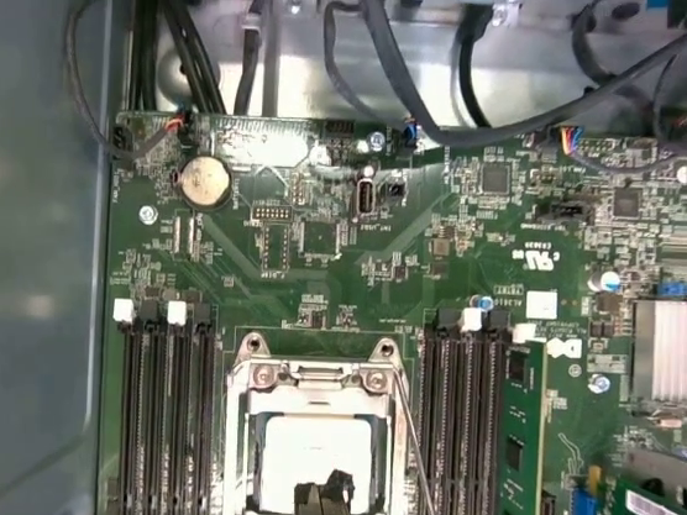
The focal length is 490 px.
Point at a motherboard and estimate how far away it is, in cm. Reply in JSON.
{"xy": [318, 277], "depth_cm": 20.8}
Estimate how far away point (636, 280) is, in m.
0.21
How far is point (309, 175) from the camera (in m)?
0.21
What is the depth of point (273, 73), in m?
0.22
